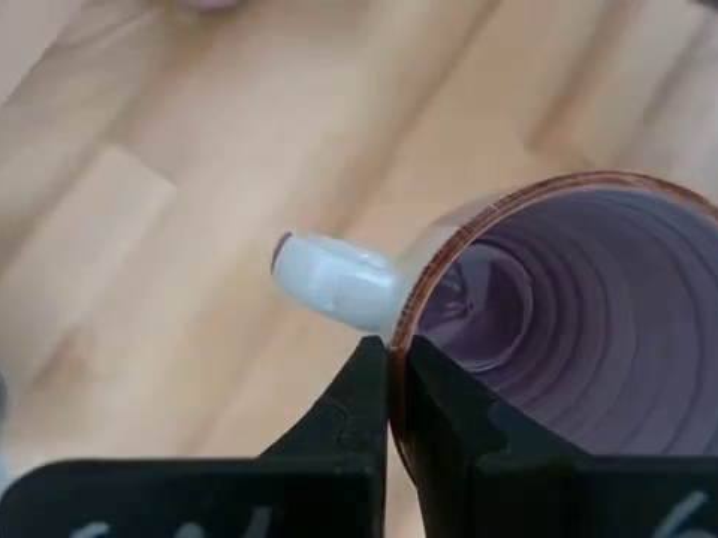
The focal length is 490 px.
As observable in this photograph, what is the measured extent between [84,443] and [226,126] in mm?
188

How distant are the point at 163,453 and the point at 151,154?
164mm

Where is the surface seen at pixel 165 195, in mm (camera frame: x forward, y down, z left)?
(264, -41, 106)

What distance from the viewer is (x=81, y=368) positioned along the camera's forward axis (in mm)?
252

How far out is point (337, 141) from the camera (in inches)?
11.52

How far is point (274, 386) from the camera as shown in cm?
28.2

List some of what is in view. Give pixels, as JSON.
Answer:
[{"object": "handle", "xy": [334, 281]}]

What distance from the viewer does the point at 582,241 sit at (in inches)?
5.41

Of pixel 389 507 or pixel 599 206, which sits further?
pixel 389 507

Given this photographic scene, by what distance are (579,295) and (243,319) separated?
0.613 ft

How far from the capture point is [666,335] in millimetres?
133

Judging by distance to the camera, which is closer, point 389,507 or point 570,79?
point 389,507

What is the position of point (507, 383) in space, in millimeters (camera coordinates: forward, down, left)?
(157, 37, -48)

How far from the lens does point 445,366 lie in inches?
3.49

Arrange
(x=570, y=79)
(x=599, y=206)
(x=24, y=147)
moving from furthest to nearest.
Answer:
1. (x=570, y=79)
2. (x=24, y=147)
3. (x=599, y=206)

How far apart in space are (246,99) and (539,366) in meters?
0.21

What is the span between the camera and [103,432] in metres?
0.26

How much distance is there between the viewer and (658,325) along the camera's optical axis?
134 mm
